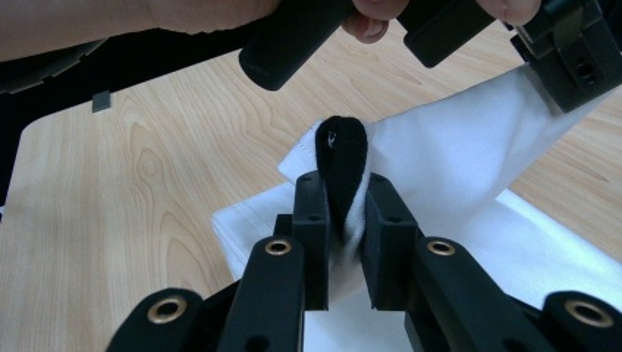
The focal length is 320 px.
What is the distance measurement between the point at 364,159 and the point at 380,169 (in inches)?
1.17

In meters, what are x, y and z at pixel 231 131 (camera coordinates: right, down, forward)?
(-0.079, -0.046, 0.319)

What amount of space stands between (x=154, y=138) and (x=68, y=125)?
132 millimetres

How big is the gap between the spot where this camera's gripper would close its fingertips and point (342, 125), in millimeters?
27

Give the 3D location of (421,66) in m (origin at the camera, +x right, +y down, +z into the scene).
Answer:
(0.128, -0.126, 0.363)

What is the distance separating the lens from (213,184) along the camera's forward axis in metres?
0.268

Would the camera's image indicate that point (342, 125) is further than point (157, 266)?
No

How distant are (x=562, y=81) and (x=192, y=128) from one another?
0.303m

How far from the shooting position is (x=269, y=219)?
9.05 inches

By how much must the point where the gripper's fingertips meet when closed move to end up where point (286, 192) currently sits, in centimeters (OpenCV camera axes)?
(-2.7, 0.4, 13.3)

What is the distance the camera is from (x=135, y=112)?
37.2cm

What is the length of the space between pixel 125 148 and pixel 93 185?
51mm

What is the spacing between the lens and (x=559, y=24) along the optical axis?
9.6cm

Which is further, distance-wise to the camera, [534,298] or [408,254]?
[534,298]

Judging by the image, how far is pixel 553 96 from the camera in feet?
0.447

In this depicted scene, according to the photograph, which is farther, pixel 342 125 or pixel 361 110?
pixel 361 110

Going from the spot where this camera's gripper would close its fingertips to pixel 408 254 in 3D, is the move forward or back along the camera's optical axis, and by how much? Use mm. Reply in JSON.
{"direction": "back", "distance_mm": 36}

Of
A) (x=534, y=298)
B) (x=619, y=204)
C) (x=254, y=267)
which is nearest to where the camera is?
(x=254, y=267)

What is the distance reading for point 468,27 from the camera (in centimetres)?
11.3

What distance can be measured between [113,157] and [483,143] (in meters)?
0.323

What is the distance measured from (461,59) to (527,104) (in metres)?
0.255

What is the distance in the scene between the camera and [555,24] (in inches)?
3.75

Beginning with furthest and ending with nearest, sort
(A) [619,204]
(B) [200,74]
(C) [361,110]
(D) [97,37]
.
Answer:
(B) [200,74]
(C) [361,110]
(A) [619,204]
(D) [97,37]

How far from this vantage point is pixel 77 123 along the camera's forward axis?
370mm

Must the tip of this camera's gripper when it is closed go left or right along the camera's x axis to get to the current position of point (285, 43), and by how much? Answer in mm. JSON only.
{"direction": "left", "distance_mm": 19}

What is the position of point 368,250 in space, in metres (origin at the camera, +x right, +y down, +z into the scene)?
(0.016, 0.020, 0.088)

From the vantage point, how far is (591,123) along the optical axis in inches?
10.40
